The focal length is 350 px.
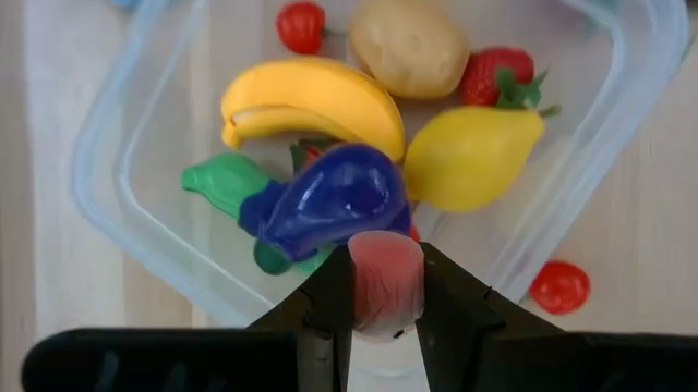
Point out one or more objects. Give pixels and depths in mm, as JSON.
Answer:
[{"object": "blue-purple eggplant", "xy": [328, 201], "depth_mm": 130}, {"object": "lemon", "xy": [471, 155], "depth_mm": 139}, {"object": "potato", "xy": [409, 47], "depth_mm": 148}, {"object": "tupperware", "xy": [132, 233], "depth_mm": 214}, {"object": "banana", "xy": [317, 103], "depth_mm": 160}]

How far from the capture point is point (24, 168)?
0.228 m

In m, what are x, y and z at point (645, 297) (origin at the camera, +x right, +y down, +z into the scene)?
(0.137, 0.046, 0.163)

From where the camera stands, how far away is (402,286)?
0.287ft

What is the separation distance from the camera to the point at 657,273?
0.162 m

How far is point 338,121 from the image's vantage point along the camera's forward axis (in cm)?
15.9

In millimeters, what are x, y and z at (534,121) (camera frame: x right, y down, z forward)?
(72, -31, 139)

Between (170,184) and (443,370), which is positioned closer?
(443,370)

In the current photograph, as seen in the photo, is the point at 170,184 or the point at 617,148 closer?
the point at 617,148

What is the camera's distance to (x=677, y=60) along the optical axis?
0.160m

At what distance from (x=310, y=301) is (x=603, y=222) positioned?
16.1cm

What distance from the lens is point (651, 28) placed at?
162 mm

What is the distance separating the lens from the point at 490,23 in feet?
0.573

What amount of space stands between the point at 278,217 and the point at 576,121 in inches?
5.77

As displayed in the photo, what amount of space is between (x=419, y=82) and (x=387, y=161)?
4.6 cm

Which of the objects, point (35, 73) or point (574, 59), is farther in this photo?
point (35, 73)

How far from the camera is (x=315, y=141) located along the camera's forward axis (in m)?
0.172

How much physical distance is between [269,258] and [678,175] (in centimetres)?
18.8
